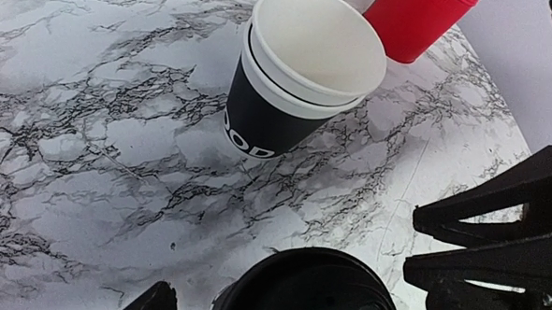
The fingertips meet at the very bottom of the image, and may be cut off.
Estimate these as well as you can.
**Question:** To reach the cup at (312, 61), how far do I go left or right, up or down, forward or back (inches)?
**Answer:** Right by 0.4in; up by 1.6in; forward by 7.1in.

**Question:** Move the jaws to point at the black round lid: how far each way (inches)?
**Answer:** Right by 0.2in; down by 0.7in.

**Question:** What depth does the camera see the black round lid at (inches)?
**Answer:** 4.4in.

